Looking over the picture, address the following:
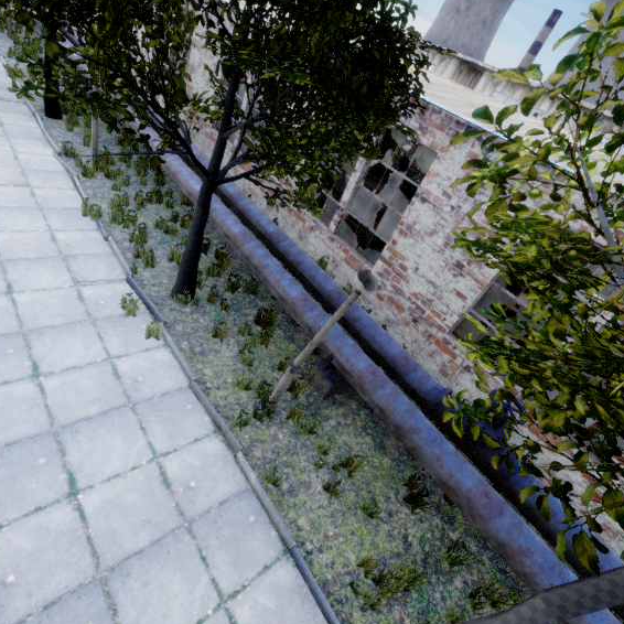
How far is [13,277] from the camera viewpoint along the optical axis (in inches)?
253

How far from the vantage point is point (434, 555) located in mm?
5354

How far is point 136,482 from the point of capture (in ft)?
15.1

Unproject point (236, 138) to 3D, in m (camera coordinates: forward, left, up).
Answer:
(13.03, 2.78, 6.34)

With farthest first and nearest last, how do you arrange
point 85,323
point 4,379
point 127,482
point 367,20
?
point 85,323 > point 4,379 > point 127,482 > point 367,20

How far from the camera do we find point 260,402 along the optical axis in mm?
6345

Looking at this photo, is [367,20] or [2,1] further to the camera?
[367,20]

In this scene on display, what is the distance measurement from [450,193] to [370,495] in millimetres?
6329

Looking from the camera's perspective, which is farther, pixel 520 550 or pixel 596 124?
pixel 596 124

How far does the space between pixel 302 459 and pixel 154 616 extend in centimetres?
274

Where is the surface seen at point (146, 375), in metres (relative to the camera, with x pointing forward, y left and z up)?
(5.90, 2.82, -1.08)

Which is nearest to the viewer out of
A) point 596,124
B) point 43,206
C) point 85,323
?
point 85,323

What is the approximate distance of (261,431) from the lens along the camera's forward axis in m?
5.91

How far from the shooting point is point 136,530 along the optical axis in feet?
13.8

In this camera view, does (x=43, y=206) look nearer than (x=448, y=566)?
No

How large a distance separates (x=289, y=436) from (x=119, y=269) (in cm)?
513

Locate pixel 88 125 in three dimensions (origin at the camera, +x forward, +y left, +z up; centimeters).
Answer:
(1174, 744, 620)

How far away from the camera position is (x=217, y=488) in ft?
16.2

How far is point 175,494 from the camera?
4.68m

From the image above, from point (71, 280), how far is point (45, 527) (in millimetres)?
4614

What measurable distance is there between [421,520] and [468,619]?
129 centimetres

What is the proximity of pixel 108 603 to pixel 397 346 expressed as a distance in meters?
5.66

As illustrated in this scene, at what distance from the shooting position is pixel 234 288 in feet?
27.8
